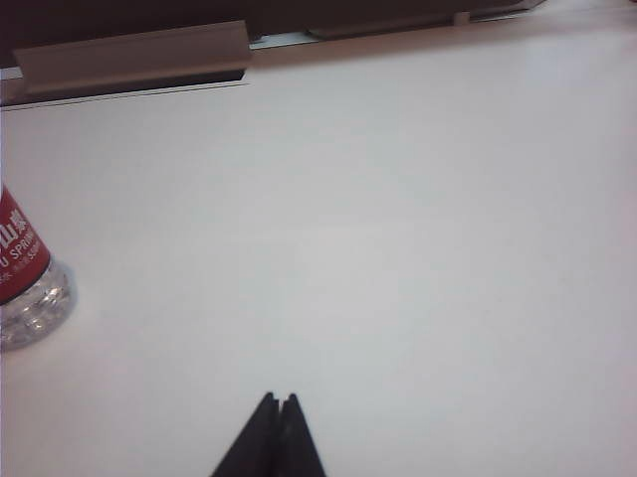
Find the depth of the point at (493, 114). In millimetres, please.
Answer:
around 446 mm
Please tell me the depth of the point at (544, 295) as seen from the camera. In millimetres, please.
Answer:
around 261 mm
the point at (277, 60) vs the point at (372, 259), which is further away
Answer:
the point at (277, 60)
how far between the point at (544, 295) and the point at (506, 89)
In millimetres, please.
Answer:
around 306 mm
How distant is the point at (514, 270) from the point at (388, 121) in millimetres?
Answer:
around 239 mm
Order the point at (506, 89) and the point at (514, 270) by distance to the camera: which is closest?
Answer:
the point at (514, 270)
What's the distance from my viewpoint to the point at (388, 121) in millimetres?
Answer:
around 466 mm
